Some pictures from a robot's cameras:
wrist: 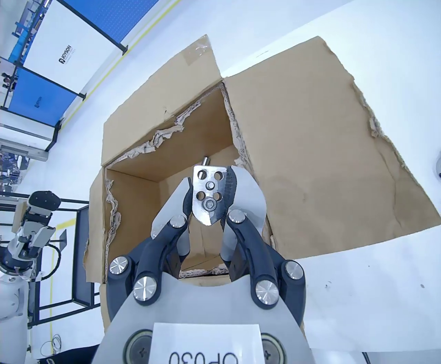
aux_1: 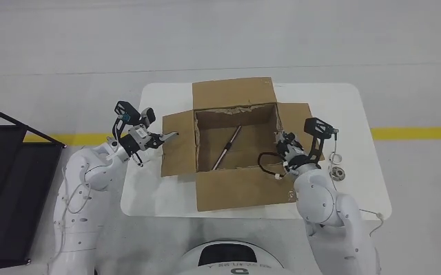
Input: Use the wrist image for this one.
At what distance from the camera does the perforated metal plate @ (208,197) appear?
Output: 4 in.
